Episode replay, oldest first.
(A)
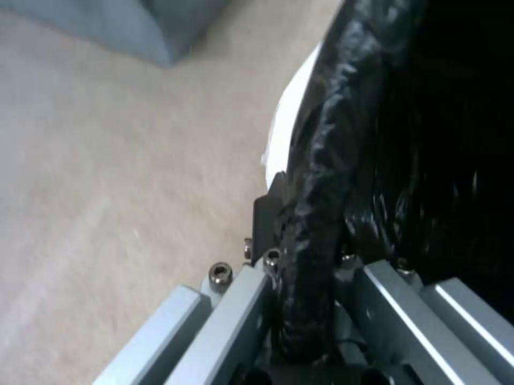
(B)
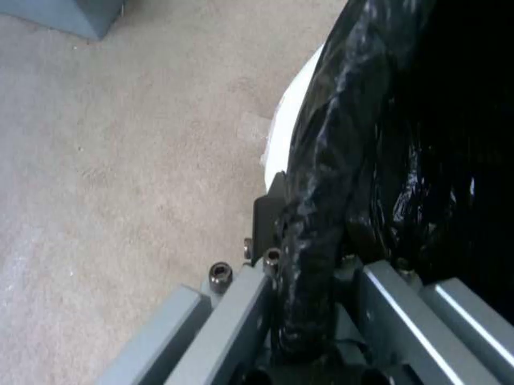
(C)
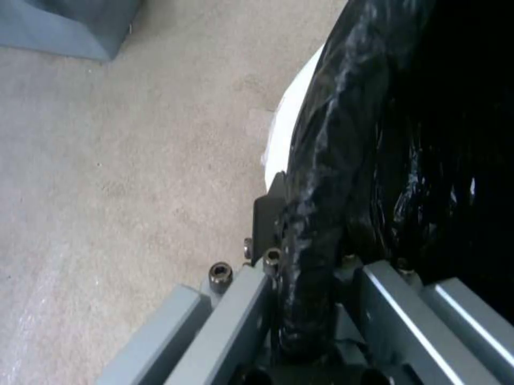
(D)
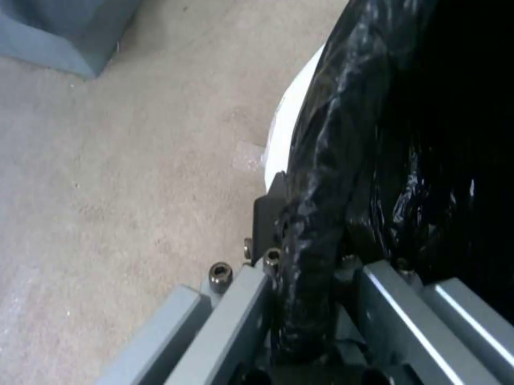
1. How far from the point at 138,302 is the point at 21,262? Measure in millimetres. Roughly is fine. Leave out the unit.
258
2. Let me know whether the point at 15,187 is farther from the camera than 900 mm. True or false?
false
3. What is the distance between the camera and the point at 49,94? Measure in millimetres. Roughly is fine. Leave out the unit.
620
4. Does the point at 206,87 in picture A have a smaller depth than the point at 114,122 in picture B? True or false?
false
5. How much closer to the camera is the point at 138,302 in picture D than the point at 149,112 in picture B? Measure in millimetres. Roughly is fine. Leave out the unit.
92
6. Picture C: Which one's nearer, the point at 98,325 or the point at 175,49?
point at 98,325
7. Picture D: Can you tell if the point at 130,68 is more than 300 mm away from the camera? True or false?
true
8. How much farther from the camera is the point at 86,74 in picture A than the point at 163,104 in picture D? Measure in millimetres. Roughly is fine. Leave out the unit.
192
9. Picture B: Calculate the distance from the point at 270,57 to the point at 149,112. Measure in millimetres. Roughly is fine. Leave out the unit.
258
